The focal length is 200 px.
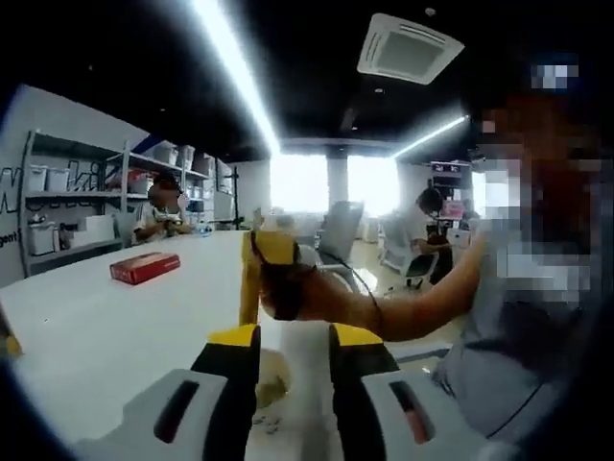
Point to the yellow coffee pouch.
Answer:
(251, 287)

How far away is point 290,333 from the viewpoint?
0.297 meters

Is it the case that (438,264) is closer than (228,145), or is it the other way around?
(438,264)

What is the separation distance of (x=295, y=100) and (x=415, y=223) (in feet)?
9.065

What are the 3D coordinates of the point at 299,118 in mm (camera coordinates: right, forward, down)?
(-45, 3640, -2291)

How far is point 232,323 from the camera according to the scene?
1.065 ft

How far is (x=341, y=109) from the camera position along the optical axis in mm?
3208

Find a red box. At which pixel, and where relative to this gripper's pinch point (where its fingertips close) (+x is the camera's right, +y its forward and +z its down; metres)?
[144,267], offset (-0.488, 0.363, 0.057)

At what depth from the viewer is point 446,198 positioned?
2367 mm

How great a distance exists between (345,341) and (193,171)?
4.403 meters

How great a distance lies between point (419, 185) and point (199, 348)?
6.224m

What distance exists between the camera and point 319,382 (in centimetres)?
18.7

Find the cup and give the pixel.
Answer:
[271, 383]

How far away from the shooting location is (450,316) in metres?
0.289

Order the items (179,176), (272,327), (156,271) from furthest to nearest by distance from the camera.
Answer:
1. (179,176)
2. (156,271)
3. (272,327)

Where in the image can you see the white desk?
(86, 335)

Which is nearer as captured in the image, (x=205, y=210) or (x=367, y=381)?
(x=367, y=381)

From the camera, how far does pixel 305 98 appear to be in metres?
2.868

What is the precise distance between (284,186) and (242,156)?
1.467m

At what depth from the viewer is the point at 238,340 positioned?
0.085 metres

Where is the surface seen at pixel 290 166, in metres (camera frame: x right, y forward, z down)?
(-0.310, 5.137, -1.729)
